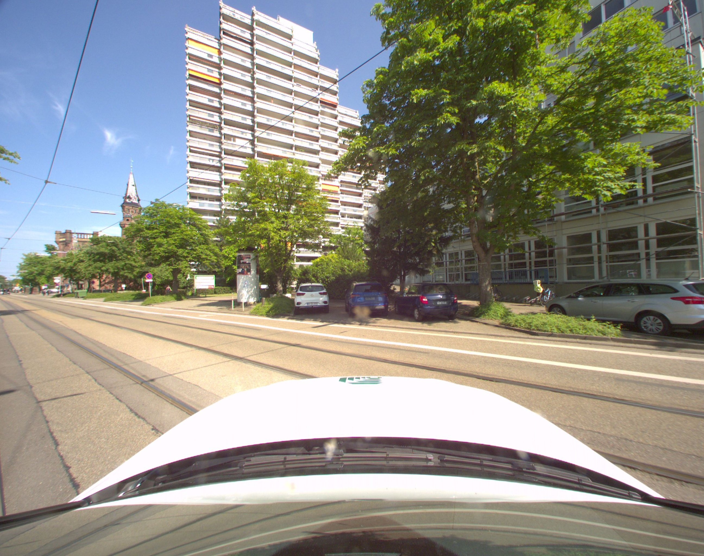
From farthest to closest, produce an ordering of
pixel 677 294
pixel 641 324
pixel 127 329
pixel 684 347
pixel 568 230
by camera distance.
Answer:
1. pixel 568 230
2. pixel 127 329
3. pixel 641 324
4. pixel 677 294
5. pixel 684 347

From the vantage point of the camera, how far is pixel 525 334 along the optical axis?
24.0ft

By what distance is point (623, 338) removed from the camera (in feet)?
20.3

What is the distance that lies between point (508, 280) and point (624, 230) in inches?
263

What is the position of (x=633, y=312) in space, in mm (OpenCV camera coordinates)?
(7606, 971, 7235)

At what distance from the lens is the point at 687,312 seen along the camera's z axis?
20.5ft

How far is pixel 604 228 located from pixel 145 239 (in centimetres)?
3665

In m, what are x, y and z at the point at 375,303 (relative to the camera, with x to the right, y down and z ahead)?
(0.81, 1.17, 11.36)

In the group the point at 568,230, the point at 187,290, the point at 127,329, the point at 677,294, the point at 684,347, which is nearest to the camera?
the point at 684,347

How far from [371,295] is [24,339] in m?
11.3

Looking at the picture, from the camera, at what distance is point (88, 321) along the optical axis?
1227cm

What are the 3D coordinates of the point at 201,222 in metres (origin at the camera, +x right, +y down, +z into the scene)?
(-17.44, -5.98, 29.58)

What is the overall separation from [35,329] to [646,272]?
2679 centimetres

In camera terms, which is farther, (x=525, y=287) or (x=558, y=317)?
(x=525, y=287)

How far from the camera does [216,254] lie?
1200 inches

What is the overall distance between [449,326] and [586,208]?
12430 millimetres

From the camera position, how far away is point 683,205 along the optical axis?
12.0m

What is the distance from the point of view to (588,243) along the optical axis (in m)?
17.7

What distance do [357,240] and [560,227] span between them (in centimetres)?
3903

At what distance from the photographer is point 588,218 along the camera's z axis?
15.1 metres

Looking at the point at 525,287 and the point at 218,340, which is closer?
the point at 218,340

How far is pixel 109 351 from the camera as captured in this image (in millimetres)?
6174

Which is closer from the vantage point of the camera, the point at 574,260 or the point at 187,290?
the point at 574,260
